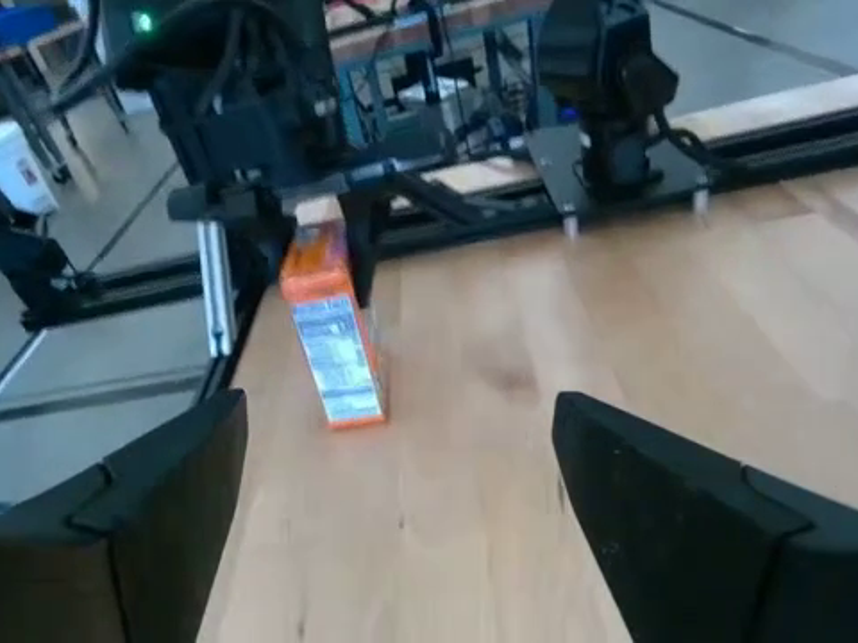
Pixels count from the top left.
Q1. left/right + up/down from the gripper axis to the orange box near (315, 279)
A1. 0.031 meters left and 0.038 meters down

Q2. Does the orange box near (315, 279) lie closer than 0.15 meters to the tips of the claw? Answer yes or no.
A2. no

